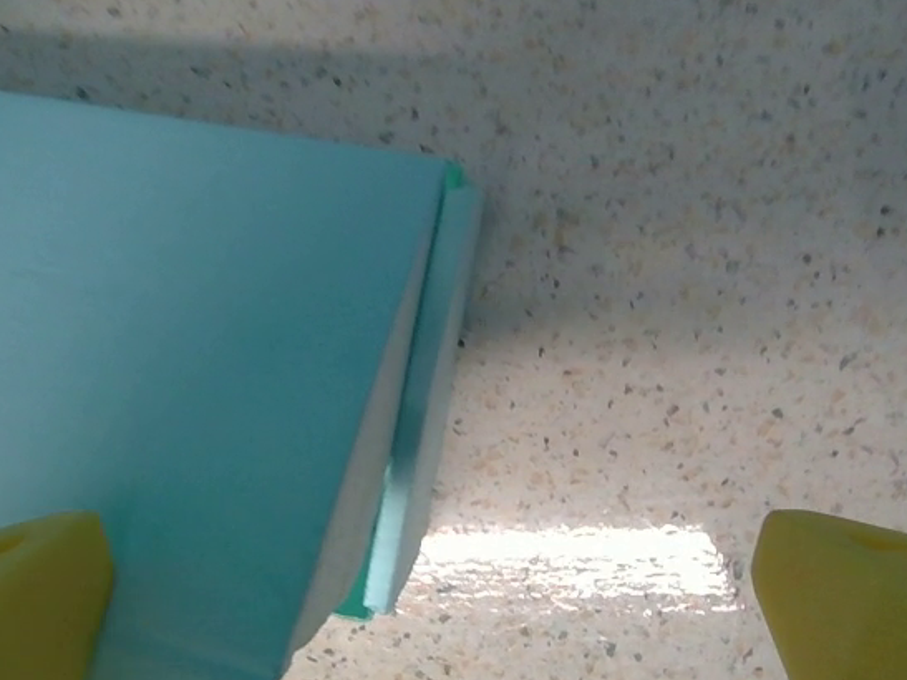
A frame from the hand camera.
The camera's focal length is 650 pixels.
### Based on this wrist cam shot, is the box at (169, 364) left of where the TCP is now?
yes

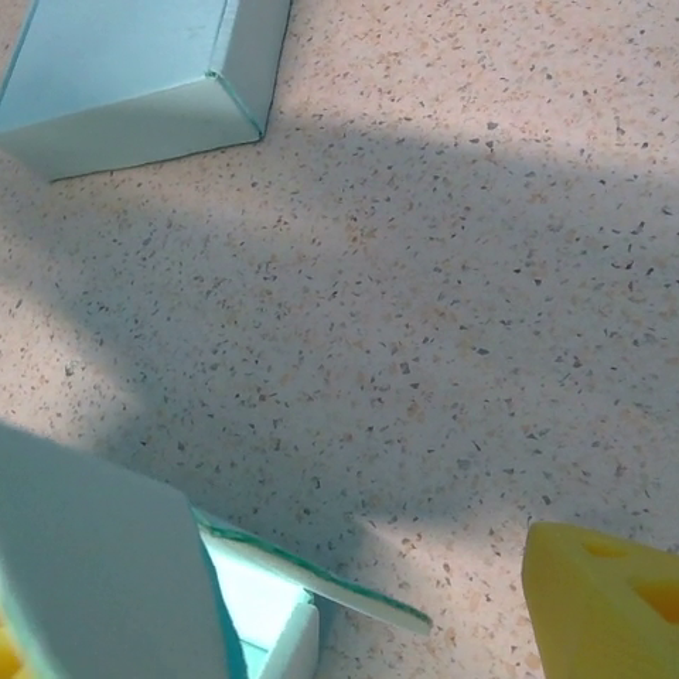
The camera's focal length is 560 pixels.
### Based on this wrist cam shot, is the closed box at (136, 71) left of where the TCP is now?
yes

